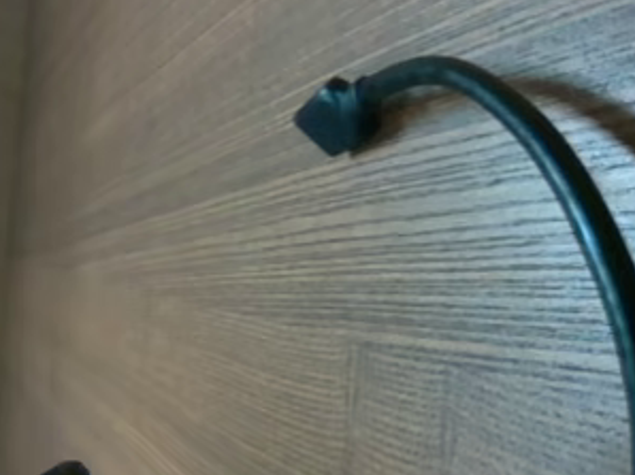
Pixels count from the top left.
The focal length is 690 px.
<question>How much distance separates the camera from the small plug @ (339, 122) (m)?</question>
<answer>Roughly 0.168 m</answer>
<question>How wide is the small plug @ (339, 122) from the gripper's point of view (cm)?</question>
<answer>Roughly 1.7 cm</answer>
